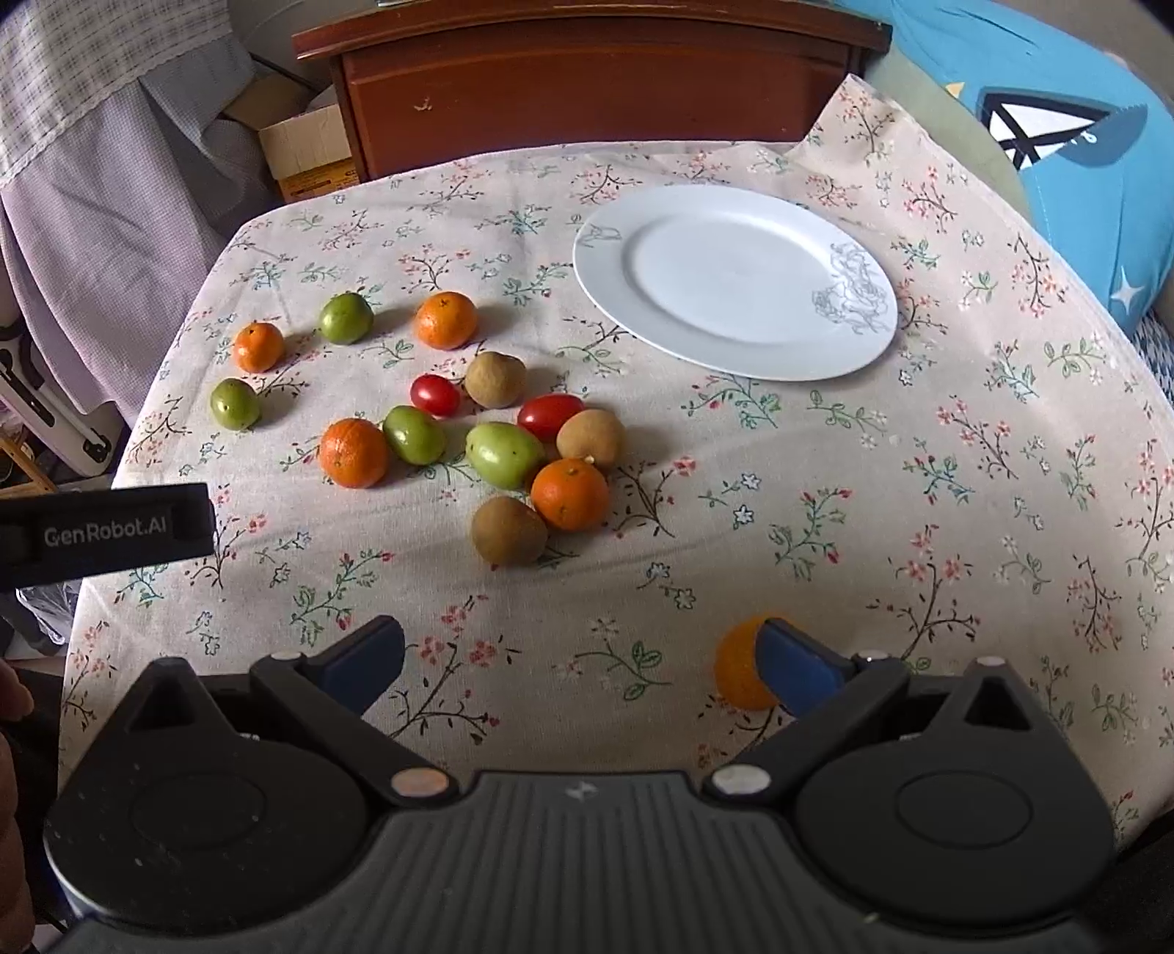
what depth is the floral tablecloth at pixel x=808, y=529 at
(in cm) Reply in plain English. The distance from the camera to the floral tablecloth at pixel x=808, y=529 is 21.9 cm.
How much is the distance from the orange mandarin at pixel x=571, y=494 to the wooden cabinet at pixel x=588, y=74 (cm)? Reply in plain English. Measured point to point, the orange mandarin at pixel x=571, y=494 and the wooden cabinet at pixel x=588, y=74 are 36.9 cm apart.
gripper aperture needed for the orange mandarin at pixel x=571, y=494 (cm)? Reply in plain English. From the image, the width of the orange mandarin at pixel x=571, y=494 is estimated at 3.1 cm.
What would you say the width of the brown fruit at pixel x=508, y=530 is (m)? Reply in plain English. To grasp the brown fruit at pixel x=508, y=530, the gripper must open about 0.030 m.
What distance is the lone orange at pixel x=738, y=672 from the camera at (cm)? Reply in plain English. Along the camera's viewing axis, the lone orange at pixel x=738, y=672 is 16.6 cm out.
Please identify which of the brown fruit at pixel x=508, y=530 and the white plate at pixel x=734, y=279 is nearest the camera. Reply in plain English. Comparing the brown fruit at pixel x=508, y=530 and the white plate at pixel x=734, y=279, the smaller distance from the camera belongs to the brown fruit.
